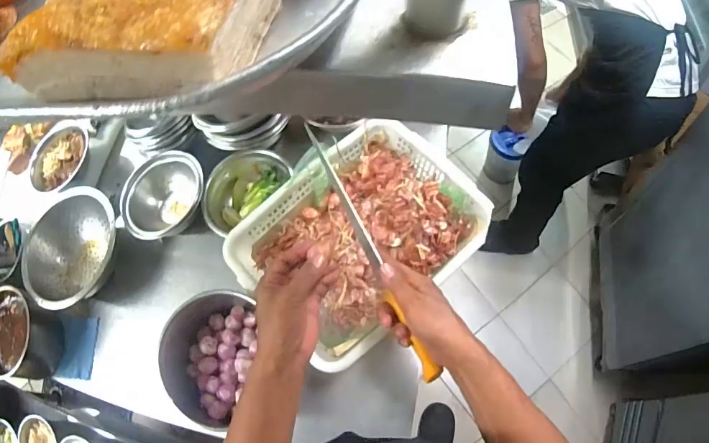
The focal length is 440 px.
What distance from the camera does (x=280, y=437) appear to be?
42.5 cm

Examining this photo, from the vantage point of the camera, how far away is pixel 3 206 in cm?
81.5

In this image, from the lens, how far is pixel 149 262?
2.556ft

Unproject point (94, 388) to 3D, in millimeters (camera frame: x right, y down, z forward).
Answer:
(-479, 301, 667)

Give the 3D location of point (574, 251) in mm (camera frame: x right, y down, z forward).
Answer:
(837, 104, 1536)

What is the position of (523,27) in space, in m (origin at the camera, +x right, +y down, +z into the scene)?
(0.395, -0.461, 0.915)

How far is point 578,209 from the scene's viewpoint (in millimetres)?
1587

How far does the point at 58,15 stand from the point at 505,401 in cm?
49.5

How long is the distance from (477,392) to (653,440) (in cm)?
93.0

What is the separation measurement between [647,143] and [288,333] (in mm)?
867

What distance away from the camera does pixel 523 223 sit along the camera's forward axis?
138.0cm

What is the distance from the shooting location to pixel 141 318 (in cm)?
72.6

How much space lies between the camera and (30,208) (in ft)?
2.500

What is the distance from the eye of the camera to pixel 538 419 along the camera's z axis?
0.420 metres

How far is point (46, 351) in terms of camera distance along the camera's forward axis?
0.671m
